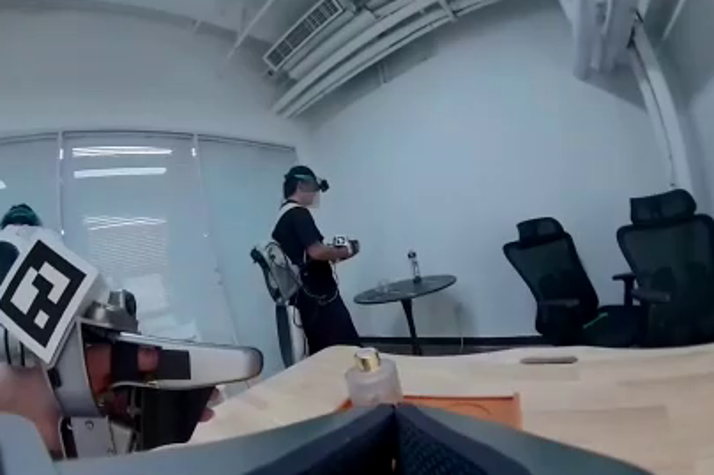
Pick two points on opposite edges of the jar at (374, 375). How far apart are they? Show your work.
Physical size ≈ 6.3 cm
Endpoints: (347, 379), (398, 373)
Size in pixels = √((398 − 347)² + (379 − 373)²) = 51 px
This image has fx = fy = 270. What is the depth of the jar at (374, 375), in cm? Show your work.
Depth = focal length × physical size / size in pixels = 270 × 6.3 / 51 = 33.4 cm
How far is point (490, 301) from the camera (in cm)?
211.9
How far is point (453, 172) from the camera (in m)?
2.077
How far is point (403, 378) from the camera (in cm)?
58.1
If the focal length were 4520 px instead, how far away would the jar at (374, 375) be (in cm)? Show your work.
Depth = focal length × physical size / size in pixels = 4520 × 6.3 / 51 = 558.4 cm
